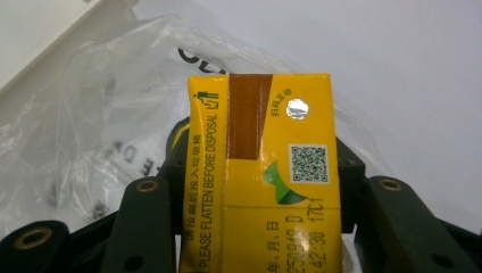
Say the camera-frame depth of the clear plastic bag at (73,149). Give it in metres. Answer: 0.213 meters
